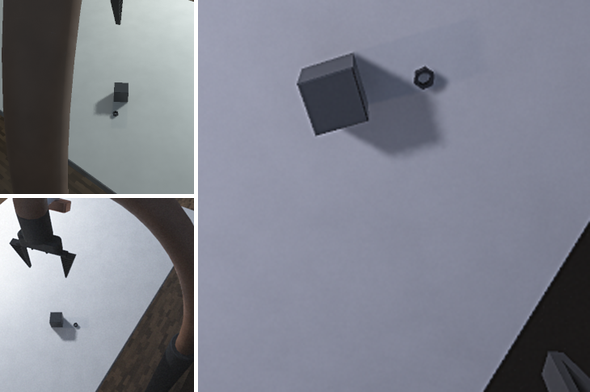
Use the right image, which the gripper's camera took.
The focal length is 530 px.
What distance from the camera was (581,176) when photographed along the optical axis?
425 mm

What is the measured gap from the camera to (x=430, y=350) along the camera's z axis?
0.51 metres

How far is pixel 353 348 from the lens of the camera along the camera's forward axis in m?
0.50

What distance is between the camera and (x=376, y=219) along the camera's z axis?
432 millimetres

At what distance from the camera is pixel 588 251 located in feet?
3.11

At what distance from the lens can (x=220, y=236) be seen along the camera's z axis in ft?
1.41

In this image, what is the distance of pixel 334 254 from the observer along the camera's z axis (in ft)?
1.46

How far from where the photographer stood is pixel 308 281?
458mm

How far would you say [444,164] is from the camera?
0.41 meters
